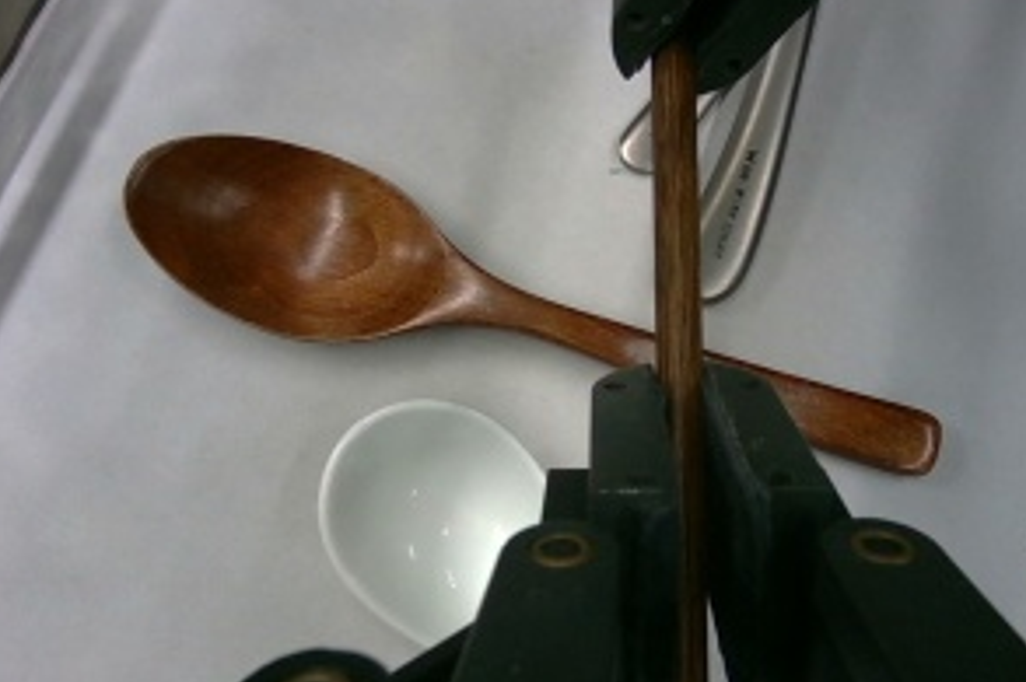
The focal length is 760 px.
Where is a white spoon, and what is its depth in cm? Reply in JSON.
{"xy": [421, 512], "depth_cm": 15.0}
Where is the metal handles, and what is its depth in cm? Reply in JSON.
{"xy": [747, 148], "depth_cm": 18.7}
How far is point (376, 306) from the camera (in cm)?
16.0
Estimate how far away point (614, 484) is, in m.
0.079
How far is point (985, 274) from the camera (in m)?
0.193
